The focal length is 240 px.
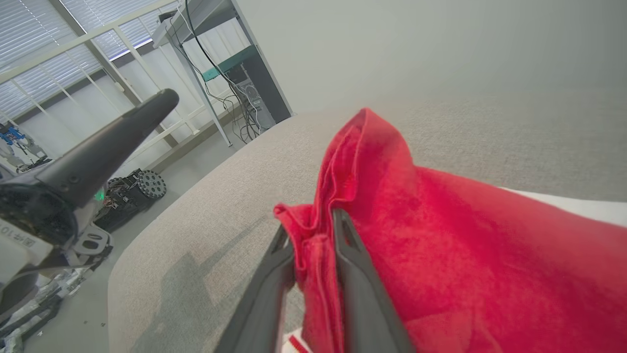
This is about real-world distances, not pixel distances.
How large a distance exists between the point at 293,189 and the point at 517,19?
490 mm

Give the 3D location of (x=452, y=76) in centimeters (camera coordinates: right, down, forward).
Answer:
(30.8, -26.1, 52.3)

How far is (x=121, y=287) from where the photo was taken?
0.319 meters

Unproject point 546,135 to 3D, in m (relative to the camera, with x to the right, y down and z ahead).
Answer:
(0.180, -0.046, 0.179)

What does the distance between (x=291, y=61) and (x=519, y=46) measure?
23.83 inches

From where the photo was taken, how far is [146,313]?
0.253 m

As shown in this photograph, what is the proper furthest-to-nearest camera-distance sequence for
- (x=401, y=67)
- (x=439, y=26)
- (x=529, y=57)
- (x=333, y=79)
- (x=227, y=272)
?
(x=333, y=79) → (x=401, y=67) → (x=439, y=26) → (x=529, y=57) → (x=227, y=272)

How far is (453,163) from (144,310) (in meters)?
0.340

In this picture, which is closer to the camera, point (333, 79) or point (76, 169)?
point (76, 169)

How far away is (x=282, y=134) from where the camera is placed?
507 mm

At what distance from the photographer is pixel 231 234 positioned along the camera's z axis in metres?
0.281

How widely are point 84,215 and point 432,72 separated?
64.7cm

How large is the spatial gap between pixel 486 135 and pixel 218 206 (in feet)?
1.112

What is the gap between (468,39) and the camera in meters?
0.462

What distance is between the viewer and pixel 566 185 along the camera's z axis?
14.0 centimetres

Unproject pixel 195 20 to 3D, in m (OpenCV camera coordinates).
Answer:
(-0.506, -0.759, 1.030)

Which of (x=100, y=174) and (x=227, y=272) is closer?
(x=100, y=174)

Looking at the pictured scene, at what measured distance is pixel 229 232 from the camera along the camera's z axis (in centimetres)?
28.8

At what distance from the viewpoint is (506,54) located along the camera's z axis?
17.19 inches

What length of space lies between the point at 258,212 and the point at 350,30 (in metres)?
0.559

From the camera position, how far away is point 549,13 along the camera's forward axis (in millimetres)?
362

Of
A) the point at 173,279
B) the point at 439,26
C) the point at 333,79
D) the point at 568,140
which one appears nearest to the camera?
the point at 568,140

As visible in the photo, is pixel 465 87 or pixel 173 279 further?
pixel 465 87
